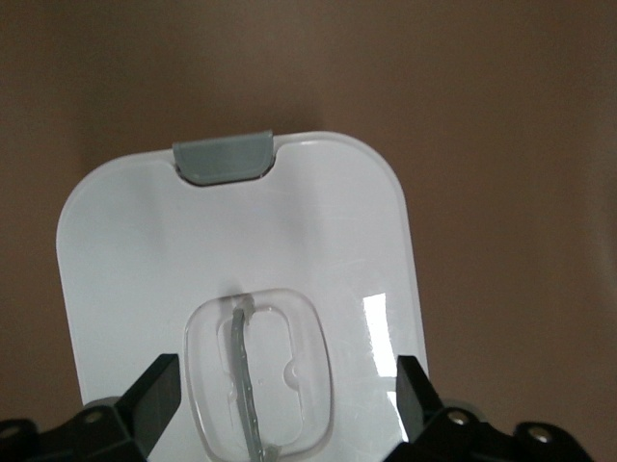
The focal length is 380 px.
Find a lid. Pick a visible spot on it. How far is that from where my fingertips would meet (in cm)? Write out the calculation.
Where the fingertips would meet: pixel (288, 376), depth ≈ 16.4 cm
Lid: pixel (161, 252), depth ≈ 24.2 cm
Ahead = object depth - fingertip depth = 24.2 - 16.4 = 7.8 cm
Right of the fingertips ≈ -8.7 cm
Down from the fingertips ≈ -5.1 cm
Distance = sqrt(ahead^2 + right^2 + down^2) = sqrt(7.8^2 + (-8.7)^2 + (-5.1)^2) = 12.7 cm
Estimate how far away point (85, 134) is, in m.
0.375
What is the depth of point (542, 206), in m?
0.441
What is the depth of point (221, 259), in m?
0.246
